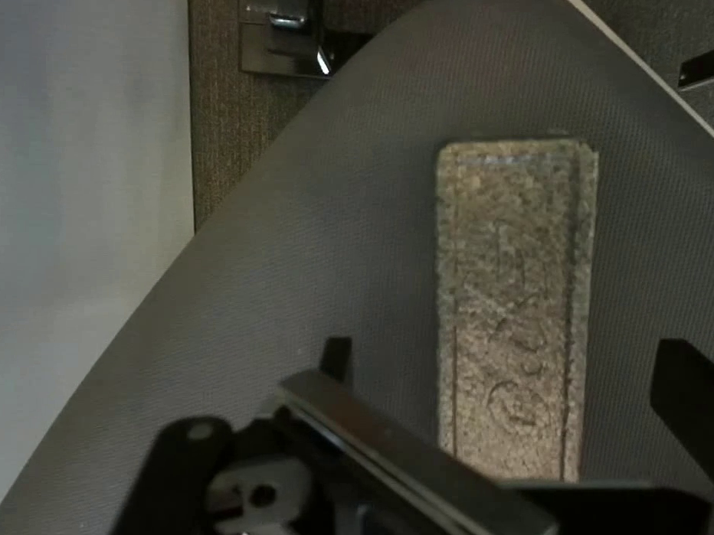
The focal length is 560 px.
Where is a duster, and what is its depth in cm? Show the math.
Pixel: (516, 291)
Endpoints: (437, 309), (587, 309)
Span in pixels = 587 - 437 = 150 px
Actual span ≈ 5.7 cm
Depth = focal length * actual span / span in pixels = 560 * 5.7 / 150 = 21.3 cm
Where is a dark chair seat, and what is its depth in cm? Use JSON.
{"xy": [336, 252], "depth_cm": 22.0}
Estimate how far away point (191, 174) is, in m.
0.964
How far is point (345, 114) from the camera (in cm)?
21.3
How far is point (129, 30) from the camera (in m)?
0.708
